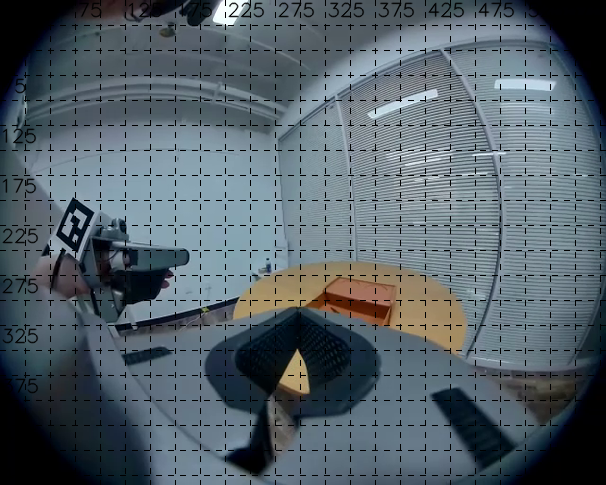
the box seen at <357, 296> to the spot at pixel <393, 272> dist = 505 millimetres
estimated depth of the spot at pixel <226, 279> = 1826 millimetres
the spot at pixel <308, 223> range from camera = 1674 millimetres
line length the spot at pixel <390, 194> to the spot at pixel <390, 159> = 272 millimetres
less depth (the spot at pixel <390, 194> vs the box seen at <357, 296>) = The box seen at <357, 296>
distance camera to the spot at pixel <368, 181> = 1067 millimetres
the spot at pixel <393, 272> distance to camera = 792 millimetres
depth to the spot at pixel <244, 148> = 1835 millimetres
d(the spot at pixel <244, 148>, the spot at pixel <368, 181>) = 1825 millimetres
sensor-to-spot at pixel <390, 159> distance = 901 millimetres
